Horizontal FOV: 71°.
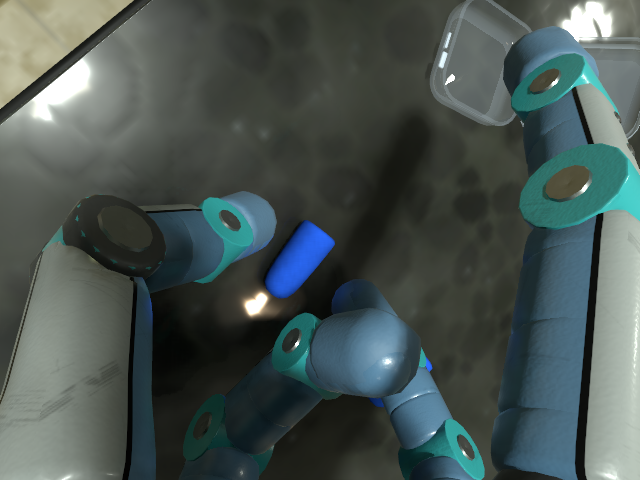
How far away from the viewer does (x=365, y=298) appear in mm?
126

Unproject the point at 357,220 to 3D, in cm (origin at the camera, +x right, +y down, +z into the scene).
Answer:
(1.2, -0.6, 14.7)

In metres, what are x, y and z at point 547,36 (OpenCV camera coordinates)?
(0.045, -0.040, 0.089)

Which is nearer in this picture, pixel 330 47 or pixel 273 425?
pixel 273 425

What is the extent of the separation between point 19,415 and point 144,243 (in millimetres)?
30

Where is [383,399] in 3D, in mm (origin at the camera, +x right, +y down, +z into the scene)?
(17, 42, 119)

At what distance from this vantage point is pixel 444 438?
105mm

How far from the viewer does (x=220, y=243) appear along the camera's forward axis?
90 mm

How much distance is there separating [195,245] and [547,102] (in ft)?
0.219

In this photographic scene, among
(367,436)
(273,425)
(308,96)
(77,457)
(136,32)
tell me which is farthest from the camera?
(367,436)

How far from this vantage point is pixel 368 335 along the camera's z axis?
76 mm

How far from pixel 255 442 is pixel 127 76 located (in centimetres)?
9.2

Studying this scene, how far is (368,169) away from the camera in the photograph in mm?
146

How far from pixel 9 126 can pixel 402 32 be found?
0.113 metres

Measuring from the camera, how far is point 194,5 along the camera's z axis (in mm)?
117

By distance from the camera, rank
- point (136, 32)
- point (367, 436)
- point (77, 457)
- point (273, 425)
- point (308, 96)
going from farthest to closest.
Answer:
point (367, 436) → point (308, 96) → point (136, 32) → point (273, 425) → point (77, 457)

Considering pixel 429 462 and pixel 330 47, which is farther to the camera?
pixel 330 47

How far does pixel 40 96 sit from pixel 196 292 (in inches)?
2.43

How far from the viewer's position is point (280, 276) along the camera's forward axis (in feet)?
0.424

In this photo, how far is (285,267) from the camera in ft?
0.424

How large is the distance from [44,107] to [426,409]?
11.7cm

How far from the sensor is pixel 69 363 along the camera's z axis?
0.164 feet

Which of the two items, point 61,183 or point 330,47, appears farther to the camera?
point 330,47
